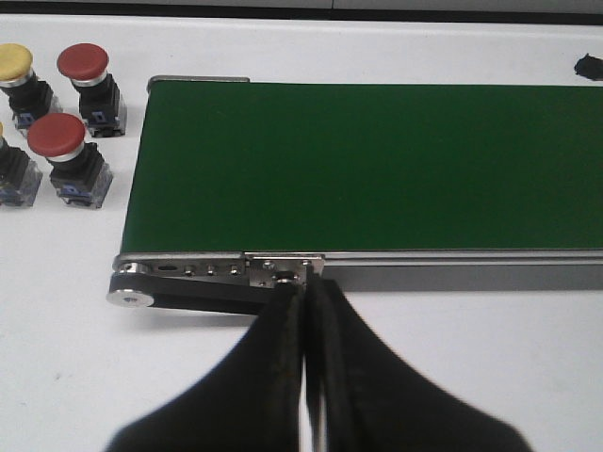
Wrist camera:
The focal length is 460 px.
[request] Camera distance of the surface at 177,190 in centimetres?
[reply] Around 31.4 cm.
[request] Estimate depth: the surface at 414,278. Give it in centimetres.
[reply] Roughly 36.1 cm.
[request] How far apart, point to point, are the surface at 284,370 and the surface at 177,190 in centimetres?
[reply] 25.3 cm or so.
[request] Work out how far the surface at 207,143 is from the camera's viewpoint. Give it in centimetres.
[reply] Looks like 33.7 cm.
